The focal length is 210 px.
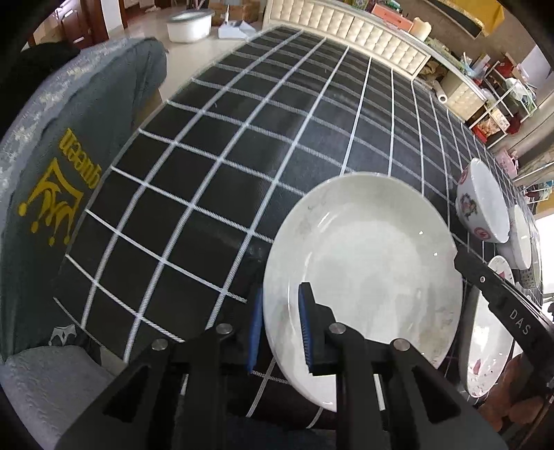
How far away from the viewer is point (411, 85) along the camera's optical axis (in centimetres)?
29.7

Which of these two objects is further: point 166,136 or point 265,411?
point 166,136

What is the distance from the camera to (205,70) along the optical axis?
20.2 centimetres

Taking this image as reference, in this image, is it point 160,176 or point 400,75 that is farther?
point 400,75

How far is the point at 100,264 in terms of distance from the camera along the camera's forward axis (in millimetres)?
123

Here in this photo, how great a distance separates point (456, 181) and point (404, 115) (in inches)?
4.97

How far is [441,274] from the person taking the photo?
13.8 cm

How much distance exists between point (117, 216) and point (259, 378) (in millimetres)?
167

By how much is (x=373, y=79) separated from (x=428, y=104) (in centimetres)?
14.0

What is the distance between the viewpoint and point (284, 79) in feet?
0.707

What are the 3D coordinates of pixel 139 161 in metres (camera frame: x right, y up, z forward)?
(-0.127, 0.064, 0.153)

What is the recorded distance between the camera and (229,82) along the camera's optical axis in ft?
0.655

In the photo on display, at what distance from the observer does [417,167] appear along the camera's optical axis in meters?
0.212

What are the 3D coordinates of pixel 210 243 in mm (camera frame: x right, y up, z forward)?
(-50, -8, 146)

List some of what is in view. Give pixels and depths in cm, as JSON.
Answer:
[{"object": "plain white plate", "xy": [364, 277], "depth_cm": 13.6}]

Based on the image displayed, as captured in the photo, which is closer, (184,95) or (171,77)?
(184,95)

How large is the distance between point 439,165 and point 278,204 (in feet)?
0.805

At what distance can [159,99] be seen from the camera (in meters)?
0.423
